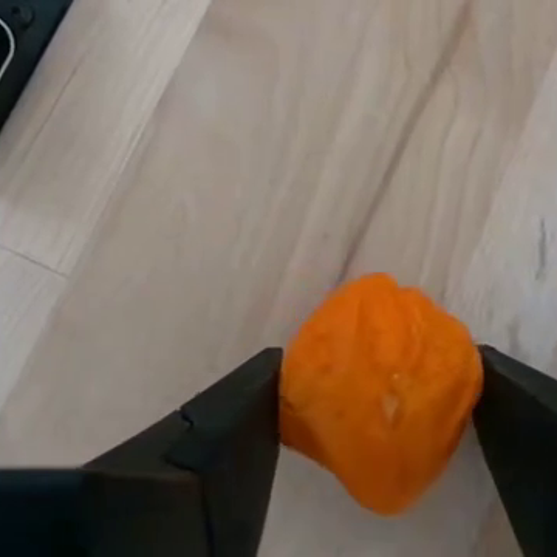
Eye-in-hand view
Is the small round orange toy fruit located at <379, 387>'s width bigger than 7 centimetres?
no
